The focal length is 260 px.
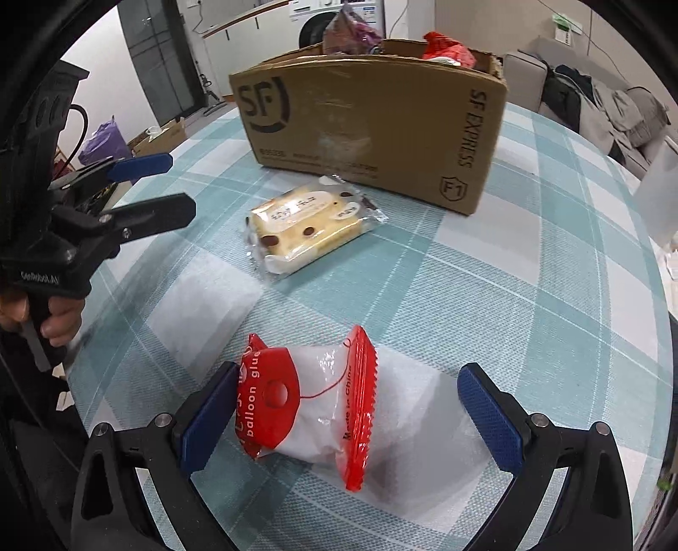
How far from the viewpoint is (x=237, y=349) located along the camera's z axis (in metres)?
0.146

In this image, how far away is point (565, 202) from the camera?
0.631 feet

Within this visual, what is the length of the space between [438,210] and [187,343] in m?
0.209

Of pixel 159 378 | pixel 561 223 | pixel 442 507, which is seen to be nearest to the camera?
pixel 442 507

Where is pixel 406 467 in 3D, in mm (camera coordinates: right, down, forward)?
(28, 86, 106)

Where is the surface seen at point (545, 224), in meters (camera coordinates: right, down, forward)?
(0.173, -0.062, 0.178)

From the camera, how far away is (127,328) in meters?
0.159

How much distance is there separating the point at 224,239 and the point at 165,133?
63.74 inches

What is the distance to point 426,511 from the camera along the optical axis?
3.60 inches

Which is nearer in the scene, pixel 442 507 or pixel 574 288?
pixel 442 507

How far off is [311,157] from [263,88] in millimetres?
78

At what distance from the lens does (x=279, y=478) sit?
0.107m

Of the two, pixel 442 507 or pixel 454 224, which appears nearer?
pixel 442 507

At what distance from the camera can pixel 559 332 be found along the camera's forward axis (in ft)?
0.427

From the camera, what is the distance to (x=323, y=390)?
98 mm

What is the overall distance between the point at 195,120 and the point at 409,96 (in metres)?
3.265

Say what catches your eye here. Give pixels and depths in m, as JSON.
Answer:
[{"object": "yellow cake packet", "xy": [307, 225], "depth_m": 0.167}, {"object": "cardboard SF box", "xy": [382, 123], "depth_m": 0.148}, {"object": "red-and-white snack packet", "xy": [309, 407], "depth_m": 0.096}]

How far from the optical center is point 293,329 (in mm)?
149
